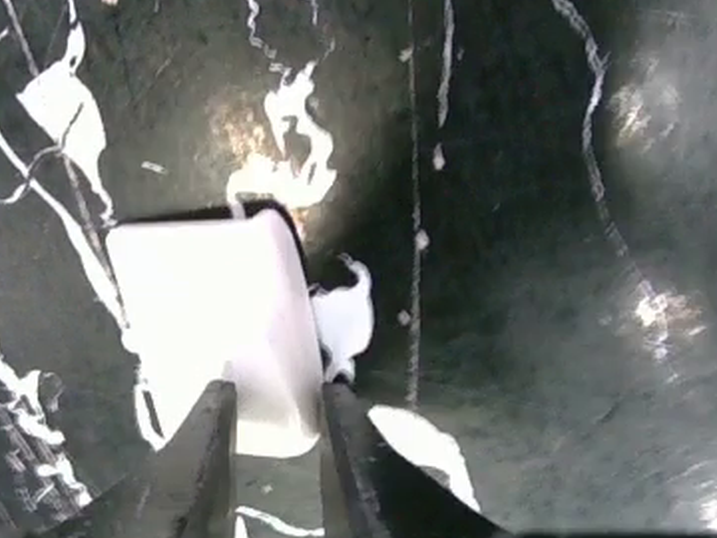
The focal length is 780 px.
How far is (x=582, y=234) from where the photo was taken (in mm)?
131

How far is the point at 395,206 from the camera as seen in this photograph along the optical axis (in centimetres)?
13.5

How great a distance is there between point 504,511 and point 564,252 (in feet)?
0.189

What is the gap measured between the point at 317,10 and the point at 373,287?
48 mm

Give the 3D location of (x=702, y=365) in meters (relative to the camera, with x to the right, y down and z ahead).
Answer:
(0.058, 0.017, 0.137)

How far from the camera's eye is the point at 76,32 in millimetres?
132

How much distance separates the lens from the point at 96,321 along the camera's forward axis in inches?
6.13

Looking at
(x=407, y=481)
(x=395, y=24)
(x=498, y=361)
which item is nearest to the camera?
(x=407, y=481)

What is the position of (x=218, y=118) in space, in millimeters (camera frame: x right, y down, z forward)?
(-24, -26, 134)

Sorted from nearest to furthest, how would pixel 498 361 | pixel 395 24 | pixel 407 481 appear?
pixel 407 481 < pixel 395 24 < pixel 498 361

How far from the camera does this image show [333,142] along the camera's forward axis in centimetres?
13.2

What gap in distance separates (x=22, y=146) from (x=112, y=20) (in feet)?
0.102

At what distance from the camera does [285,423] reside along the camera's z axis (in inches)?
5.91

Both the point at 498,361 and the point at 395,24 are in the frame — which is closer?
the point at 395,24

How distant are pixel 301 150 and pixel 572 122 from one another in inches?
1.72

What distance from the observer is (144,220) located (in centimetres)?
14.4

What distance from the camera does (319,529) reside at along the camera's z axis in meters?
0.167

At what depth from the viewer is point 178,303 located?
0.146 metres

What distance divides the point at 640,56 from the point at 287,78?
54 mm

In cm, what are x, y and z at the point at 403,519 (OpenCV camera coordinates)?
(0.5, 2.9, 8.9)

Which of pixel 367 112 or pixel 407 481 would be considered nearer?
pixel 407 481

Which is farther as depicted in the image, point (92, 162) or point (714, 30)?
point (92, 162)
